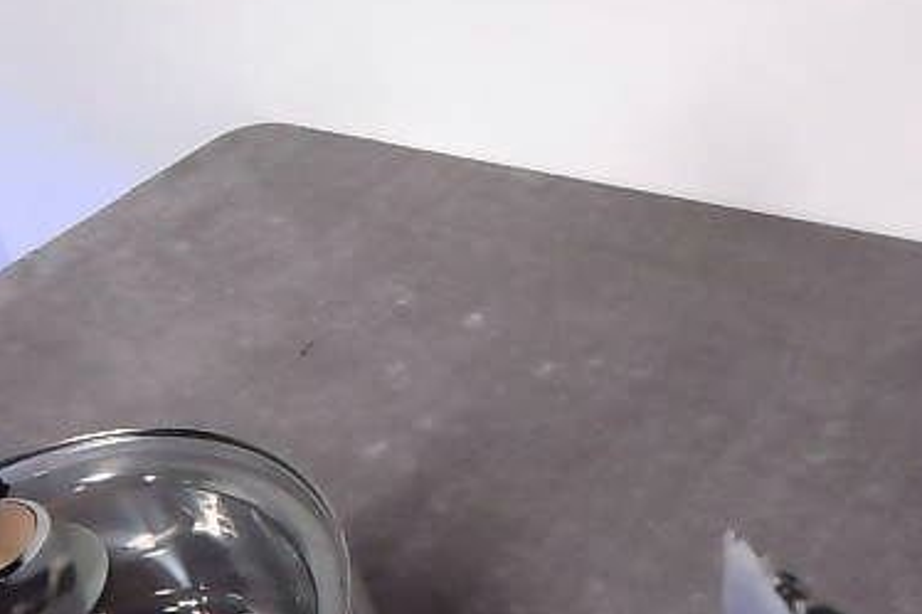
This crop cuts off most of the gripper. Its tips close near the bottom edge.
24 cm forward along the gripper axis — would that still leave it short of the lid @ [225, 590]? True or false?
true

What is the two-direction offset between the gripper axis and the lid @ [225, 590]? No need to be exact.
To center the lid @ [225, 590] on the tool axis, the gripper moves 3 in left and 8 in down.

